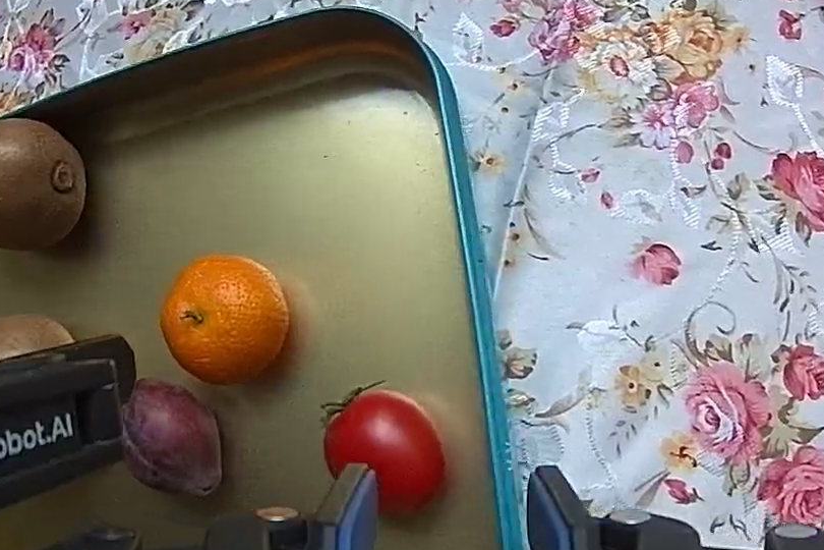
Estimate depth: the small orange fruit @ <226, 317>. Measure in meters. Use a full sentence.
=> The estimated depth of the small orange fruit @ <226, 317> from the camera is 0.227 metres.
Tell me the width of the small orange fruit @ <226, 317> in the real world. Measure in meters. Use a full sentence.
=> The width of the small orange fruit @ <226, 317> is 0.041 metres.
